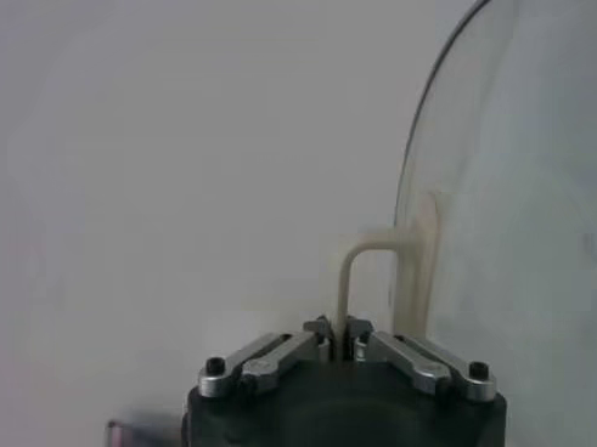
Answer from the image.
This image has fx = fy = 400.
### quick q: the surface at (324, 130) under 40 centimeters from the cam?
No.

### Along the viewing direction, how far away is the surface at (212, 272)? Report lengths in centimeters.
The surface at (212, 272) lies at roughly 63.6 centimeters from the camera.

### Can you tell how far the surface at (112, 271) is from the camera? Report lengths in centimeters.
Measured from the camera, the surface at (112, 271) is 65.5 centimeters away.

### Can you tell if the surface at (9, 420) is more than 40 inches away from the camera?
No.

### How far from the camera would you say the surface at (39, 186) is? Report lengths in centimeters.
In camera coordinates, the surface at (39, 186) has a depth of 60.4 centimeters.

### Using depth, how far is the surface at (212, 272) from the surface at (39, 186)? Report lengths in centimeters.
The vector from the surface at (212, 272) to the surface at (39, 186) has a length of 27.9 centimeters.

